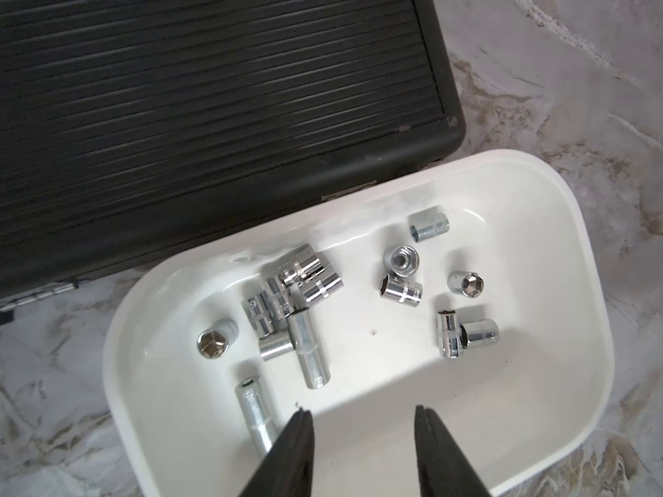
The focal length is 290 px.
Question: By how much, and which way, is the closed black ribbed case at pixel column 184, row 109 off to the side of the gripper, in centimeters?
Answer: I'd say 7.8 centimeters left.

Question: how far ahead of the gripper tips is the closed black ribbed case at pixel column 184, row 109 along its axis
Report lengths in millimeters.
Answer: Looks like 76 millimeters.

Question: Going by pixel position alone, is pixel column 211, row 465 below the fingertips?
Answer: Yes.

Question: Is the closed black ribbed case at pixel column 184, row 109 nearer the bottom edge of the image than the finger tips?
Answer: No.

